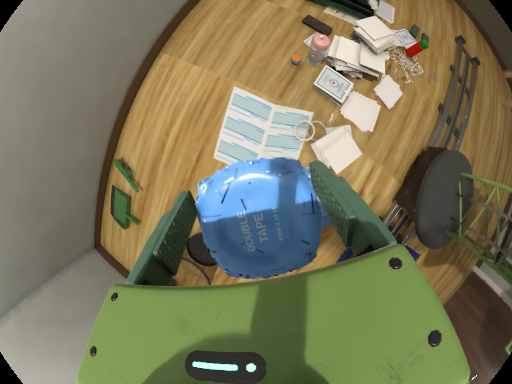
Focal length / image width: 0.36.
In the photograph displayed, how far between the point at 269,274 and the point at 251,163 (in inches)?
4.03

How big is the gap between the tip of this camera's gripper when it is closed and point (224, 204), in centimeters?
2.5

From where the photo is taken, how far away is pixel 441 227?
53.2 cm

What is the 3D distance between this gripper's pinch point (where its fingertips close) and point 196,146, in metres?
0.787

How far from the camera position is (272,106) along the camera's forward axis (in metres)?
0.747

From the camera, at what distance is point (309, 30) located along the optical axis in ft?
2.047

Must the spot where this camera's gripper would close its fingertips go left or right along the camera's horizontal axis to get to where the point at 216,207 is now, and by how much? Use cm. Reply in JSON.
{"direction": "left", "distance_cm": 2.7}

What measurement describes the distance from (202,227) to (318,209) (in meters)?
0.100

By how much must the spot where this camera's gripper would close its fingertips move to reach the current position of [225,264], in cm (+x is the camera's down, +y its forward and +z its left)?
(7.0, 0.8, 2.3)

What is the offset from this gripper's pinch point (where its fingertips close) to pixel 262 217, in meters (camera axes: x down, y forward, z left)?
(0.025, 0.000, -0.010)

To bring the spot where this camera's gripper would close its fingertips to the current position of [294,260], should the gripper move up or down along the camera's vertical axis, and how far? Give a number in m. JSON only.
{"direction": "down", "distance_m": 0.064}

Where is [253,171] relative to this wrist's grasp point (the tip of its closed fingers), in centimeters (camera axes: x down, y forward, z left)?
(-1.1, -1.1, -0.3)

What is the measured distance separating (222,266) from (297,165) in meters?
0.111

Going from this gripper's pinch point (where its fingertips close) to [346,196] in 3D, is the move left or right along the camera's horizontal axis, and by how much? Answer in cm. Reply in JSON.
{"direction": "right", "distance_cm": 5.2}

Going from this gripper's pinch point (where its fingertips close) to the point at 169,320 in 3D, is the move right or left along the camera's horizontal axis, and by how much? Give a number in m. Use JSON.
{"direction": "left", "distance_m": 0.020}

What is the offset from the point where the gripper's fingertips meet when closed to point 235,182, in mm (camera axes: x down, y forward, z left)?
(-3, -9, 11)

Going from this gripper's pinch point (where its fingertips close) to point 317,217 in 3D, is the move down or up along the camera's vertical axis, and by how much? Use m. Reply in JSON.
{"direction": "down", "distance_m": 0.025}

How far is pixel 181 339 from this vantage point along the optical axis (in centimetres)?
3.3

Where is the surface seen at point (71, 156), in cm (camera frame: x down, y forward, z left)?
(-18.4, 58.1, 95.6)

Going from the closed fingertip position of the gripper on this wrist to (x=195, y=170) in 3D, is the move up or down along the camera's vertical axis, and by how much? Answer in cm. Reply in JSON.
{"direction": "up", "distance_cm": 10.4}
